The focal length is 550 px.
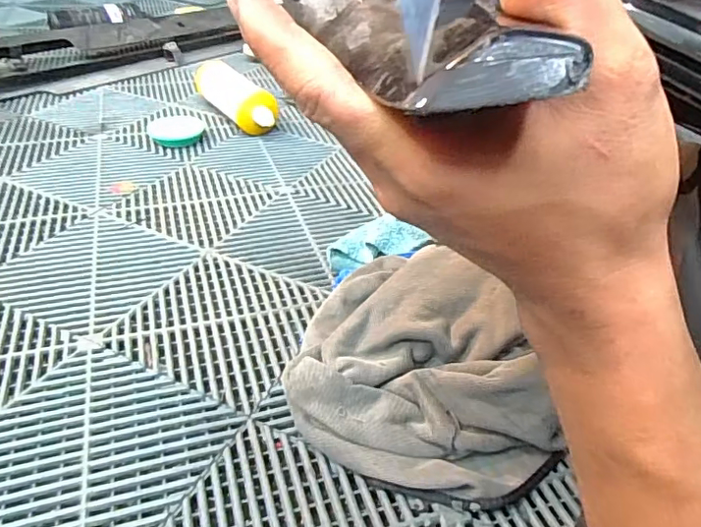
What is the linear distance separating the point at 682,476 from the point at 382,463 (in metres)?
0.310

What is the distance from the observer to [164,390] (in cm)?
52.7

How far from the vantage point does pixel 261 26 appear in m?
0.168

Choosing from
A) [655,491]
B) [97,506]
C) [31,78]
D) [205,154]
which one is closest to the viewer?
[655,491]

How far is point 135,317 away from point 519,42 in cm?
57.2

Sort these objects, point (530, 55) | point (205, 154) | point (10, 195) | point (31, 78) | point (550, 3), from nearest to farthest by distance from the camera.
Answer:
1. point (530, 55)
2. point (550, 3)
3. point (10, 195)
4. point (205, 154)
5. point (31, 78)

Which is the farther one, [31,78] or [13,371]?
[31,78]

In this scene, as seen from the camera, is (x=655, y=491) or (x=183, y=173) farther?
(x=183, y=173)

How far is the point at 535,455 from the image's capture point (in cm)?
48.1

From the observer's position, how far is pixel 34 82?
3.691 ft

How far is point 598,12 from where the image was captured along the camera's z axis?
0.147 meters

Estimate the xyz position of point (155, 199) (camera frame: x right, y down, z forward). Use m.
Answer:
(-0.294, -0.097, 0.821)

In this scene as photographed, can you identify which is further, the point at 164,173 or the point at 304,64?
the point at 164,173

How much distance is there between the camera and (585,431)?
189 millimetres

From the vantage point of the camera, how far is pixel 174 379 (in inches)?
21.41

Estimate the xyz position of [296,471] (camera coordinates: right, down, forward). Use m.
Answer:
(-0.046, 0.179, 0.470)

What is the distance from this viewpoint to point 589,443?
18.9 cm

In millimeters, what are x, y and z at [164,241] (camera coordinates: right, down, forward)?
(-251, -30, 734)

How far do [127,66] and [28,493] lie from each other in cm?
108.1

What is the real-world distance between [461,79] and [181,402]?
467mm

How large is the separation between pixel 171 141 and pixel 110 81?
376 millimetres

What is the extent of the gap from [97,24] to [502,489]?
1.400m

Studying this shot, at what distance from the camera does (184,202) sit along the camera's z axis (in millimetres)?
817
